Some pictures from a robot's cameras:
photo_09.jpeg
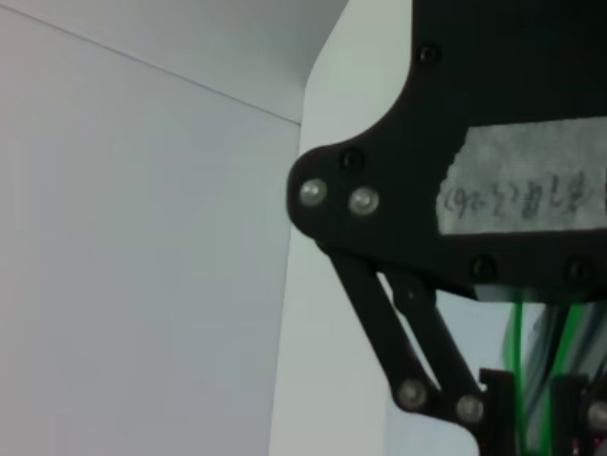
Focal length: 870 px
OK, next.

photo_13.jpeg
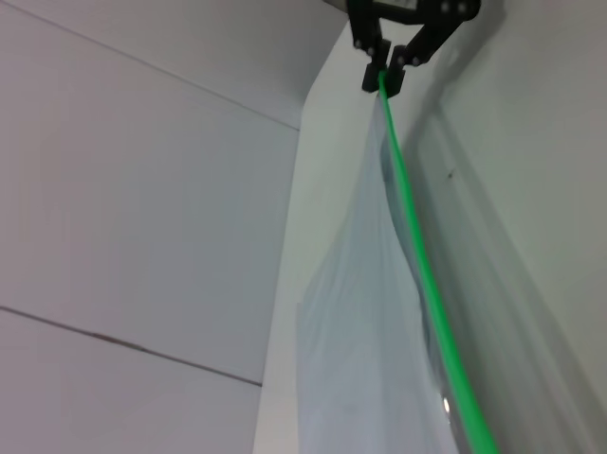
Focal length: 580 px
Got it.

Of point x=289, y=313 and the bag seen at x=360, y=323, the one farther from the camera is point x=289, y=313.
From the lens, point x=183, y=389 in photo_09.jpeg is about 0.571m away.
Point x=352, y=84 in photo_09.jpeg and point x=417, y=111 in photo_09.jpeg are 0.530m apart.
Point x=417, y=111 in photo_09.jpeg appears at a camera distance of 0.162m.
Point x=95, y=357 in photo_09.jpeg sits 0.557m from the camera.
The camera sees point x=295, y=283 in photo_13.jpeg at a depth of 0.571m.
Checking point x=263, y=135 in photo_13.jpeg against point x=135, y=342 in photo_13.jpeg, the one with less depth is point x=135, y=342 in photo_13.jpeg.
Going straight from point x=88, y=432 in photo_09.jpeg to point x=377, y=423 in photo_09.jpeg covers 0.194m.
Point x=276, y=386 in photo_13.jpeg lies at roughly 0.513m from the camera.
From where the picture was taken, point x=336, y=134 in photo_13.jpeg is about 0.619m away.
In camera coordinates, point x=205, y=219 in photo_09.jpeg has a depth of 0.674m.
